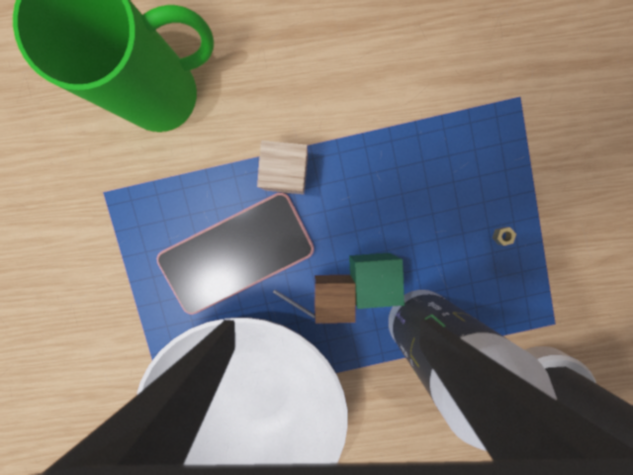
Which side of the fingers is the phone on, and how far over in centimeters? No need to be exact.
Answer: 8 centimeters to the left
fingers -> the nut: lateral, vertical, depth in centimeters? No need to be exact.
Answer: 18 centimeters to the right, then 4 centimeters up, then 12 centimeters forward
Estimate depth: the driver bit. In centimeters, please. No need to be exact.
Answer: ~27 centimeters
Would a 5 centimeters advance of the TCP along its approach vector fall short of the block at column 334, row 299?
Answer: yes
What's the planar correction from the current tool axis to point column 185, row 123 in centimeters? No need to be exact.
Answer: 13 centimeters to the left, then 15 centimeters up
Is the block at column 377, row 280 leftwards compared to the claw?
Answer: no
